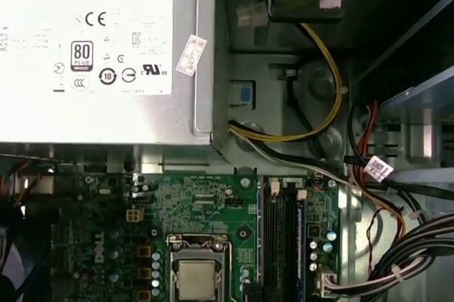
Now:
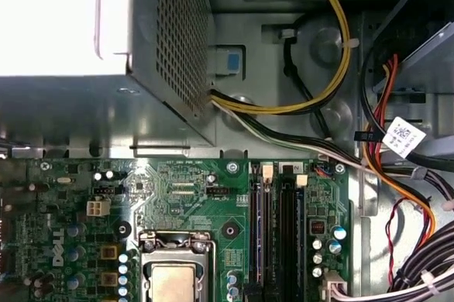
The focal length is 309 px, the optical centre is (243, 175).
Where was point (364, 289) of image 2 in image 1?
[350, 279]
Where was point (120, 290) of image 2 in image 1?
[153, 282]
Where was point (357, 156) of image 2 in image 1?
[345, 174]
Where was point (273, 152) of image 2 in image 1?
[277, 170]
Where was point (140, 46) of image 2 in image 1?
[214, 123]
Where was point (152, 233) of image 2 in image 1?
[179, 236]
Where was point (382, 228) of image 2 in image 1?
[364, 232]
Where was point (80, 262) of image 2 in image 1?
[118, 259]
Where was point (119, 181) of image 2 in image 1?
[151, 192]
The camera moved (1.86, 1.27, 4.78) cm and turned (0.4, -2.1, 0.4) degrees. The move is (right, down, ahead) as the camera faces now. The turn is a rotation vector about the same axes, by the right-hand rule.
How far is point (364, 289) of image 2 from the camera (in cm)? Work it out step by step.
Same point in image 1: (350, 279)
Lens distortion: small
Without the rotation = (350, 279) rotated by (-0.4, 2.1, -0.4) degrees = (364, 282)
Disparity in y = 282 - 289 = -7 px, too small to triangulate
Estimated depth ≈ 21.3 cm
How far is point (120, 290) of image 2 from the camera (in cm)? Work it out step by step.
Same point in image 1: (153, 282)
Lens distortion: small
Without the rotation = (153, 282) rotated by (-0.4, 2.1, -0.4) degrees = (166, 284)
Disparity in x = 166 - 120 = 46 px
Pixels from centre = 166 - 243 = -77 px
Depth = (focal length · move right - pixels from centre · move ahead) / disparity = (309 · 1.86 - (-77) · 4.78) / 46 = (574.74 - (-368.06)) / 46 = 942.8 / 46 = 20.5 cm
